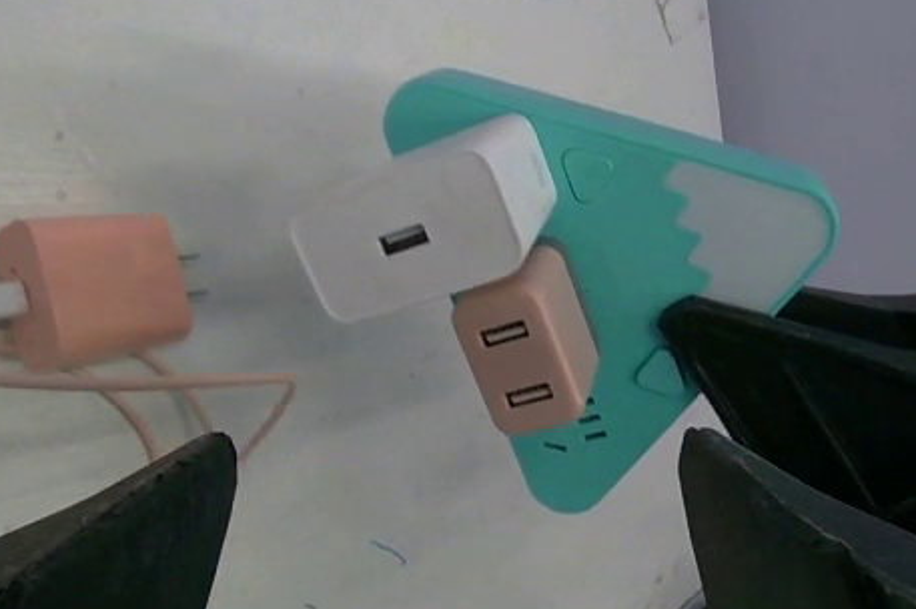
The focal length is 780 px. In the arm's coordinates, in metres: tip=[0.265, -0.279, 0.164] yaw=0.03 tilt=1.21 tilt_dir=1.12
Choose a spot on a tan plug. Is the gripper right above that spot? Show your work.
Tan plug: pixel (526, 345)
Spot straight below the gripper: (90, 434)
Offset right in the picture ~ 0.041 m
Offset up in the picture ~ 0.023 m
Picture right, in the arm's axes = (cos(yaw), sin(yaw)) = (cos(0.03), sin(0.03)) = (1.000, 0.030)
Picture up, in the arm's axes = (-sin(yaw), cos(yaw)) = (-0.030, 1.000)
Move = offset right * picture right + offset up * picture up = 0.041 * (1.000, 0.030) + 0.023 * (-0.030, 1.000) = (0.040, 0.024) m
Target = tip + move = (0.265, -0.279) + (0.040, 0.024) = (0.305, -0.255) m
Distance to move = sqrt(0.040**2 + 0.024**2) = 0.047 m
Lined up (within 0.02 m)? 0.047 >= 0.02, so no
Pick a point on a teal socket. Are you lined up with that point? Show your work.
Teal socket: pixel (730, 229)
Spot straight below the gripper: (90, 434)
Offset right in the picture ~ 0.092 m
Offset up in the picture ~ 0.057 m
Picture right, in the arm's axes = (cos(yaw), sin(yaw)) = (cos(0.03), sin(0.03)) = (1.000, 0.030)
Picture up, in the arm's axes = (-sin(yaw), cos(yaw)) = (-0.030, 1.000)
Move = offset right * picture right + offset up * picture up = 0.092 * (1.000, 0.030) + 0.057 * (-0.030, 1.000) = (0.090, 0.060) m
Target = tip + move = (0.265, -0.279) + (0.090, 0.060) = (0.355, -0.219) m
Distance to move = sqrt(0.090**2 + 0.060**2) = 0.108 m
Lined up (within 0.02 m)? 0.108 >= 0.02, so no
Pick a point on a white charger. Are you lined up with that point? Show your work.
White charger: pixel (419, 219)
Spot straight below the gripper: (90, 434)
Offset right in the picture ~ 0.008 m
Offset up in the picture ~ 0.050 m
Picture right, in the arm's axes = (cos(yaw), sin(yaw)) = (cos(0.03), sin(0.03)) = (1.000, 0.030)
Picture up, in the arm's axes = (-sin(yaw), cos(yaw)) = (-0.030, 1.000)
Move = offset right * picture right + offset up * picture up = 0.008 * (1.000, 0.030) + 0.050 * (-0.030, 1.000) = (0.007, 0.050) m
Target = tip + move = (0.265, -0.279) + (0.007, 0.050) = (0.272, -0.229) m
Distance to move = sqrt(0.007**2 + 0.050**2) = 0.050 m
Lined up (within 0.02 m)? 0.050 >= 0.02, so no
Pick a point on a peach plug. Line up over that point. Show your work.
Peach plug: pixel (79, 293)
Spot straight below the gripper: (90, 434)
Offset right in the picture ~ -0.020 m
Offset up in the picture ~ 0.040 m
Picture right, in the arm's axes = (cos(yaw), sin(yaw)) = (cos(0.03), sin(0.03)) = (1.000, 0.030)
Picture up, in the arm's axes = (-sin(yaw), cos(yaw)) = (-0.030, 1.000)
Move = offset right * picture right + offset up * picture up = -0.020 * (1.000, 0.030) + 0.040 * (-0.030, 1.000) = (-0.021, 0.039) m
Target = tip + move = (0.265, -0.279) + (-0.021, 0.039) = (0.244, -0.240) m
Distance to move = sqrt((-0.021)**2 + 0.039**2) = 0.044 m
Lined up before moving (within 0.02 m)? 0.044 >= 0.02, so no
